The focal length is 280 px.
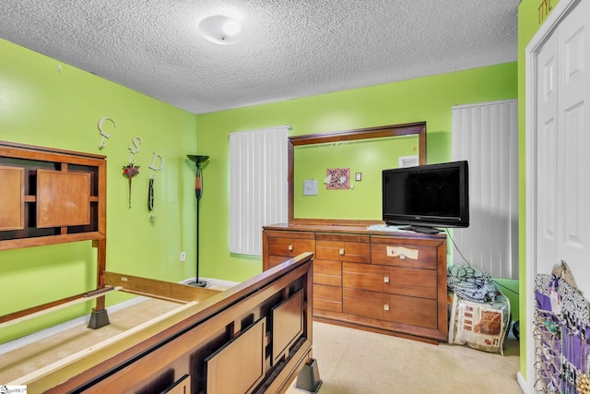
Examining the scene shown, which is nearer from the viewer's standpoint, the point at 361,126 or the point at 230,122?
the point at 361,126

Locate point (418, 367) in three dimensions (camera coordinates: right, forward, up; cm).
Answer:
(89, 201, -124)

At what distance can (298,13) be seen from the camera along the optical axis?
1891 mm

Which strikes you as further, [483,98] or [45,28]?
[483,98]

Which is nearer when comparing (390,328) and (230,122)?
(390,328)

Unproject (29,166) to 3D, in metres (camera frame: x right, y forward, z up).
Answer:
(-2.03, 2.11, 0.23)

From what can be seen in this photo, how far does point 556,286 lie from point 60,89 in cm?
390

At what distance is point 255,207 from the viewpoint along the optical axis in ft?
12.0

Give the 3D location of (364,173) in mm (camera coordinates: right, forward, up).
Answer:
(781, 3111, 259)

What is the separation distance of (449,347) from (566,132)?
5.94 ft

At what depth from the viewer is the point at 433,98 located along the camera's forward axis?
2838 millimetres

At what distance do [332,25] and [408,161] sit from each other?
5.12 feet

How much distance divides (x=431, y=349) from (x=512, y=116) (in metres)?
2.13

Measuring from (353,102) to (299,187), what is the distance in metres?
1.18

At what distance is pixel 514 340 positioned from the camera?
239 centimetres

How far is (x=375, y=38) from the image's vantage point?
7.16 ft

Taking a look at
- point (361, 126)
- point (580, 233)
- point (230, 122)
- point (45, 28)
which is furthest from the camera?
point (230, 122)

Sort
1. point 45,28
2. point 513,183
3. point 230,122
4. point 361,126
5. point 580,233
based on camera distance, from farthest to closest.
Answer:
point 230,122 > point 361,126 > point 513,183 > point 45,28 > point 580,233

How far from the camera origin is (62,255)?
255 centimetres

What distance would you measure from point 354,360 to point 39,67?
3.57m

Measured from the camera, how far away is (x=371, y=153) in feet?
10.1

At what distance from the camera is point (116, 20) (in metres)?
1.94

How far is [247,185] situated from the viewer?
12.2ft
